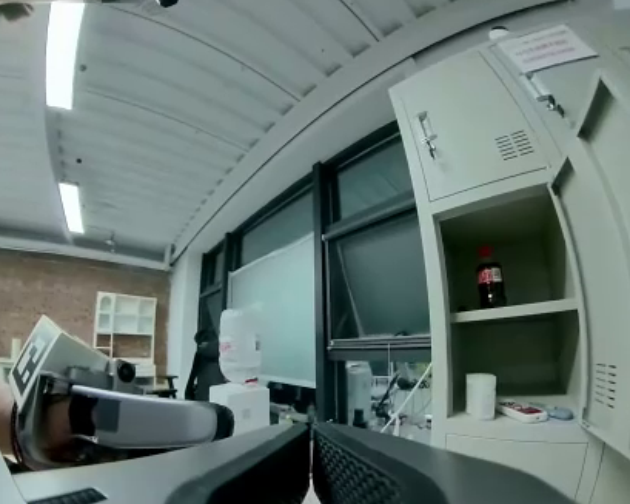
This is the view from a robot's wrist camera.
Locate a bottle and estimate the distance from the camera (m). (487, 278), 0.5 m
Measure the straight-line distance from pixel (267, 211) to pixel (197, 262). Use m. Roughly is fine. About 1.7 m.
